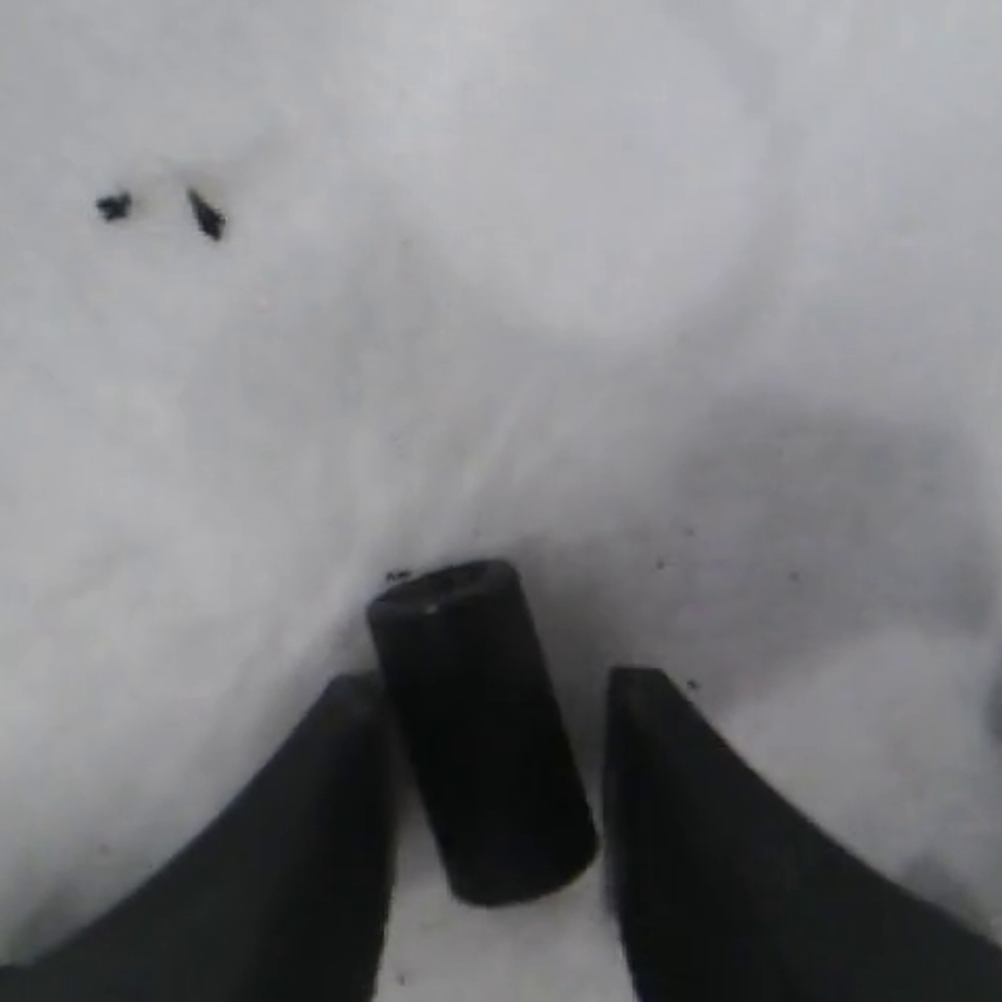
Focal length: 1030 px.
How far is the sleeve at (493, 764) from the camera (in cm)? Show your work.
Actual span ≈ 3.7 cm
Edge pixels: (433, 572), (535, 897)
Apparent span = √((535 − 433)² + (897 − 572)²) = 341 px
Depth = focal length × actual span / apparent span = 1030 × 3.7 / 341 = 11.2 cm
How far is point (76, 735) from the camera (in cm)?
11.8
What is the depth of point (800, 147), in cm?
12.4
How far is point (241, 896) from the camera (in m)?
0.073
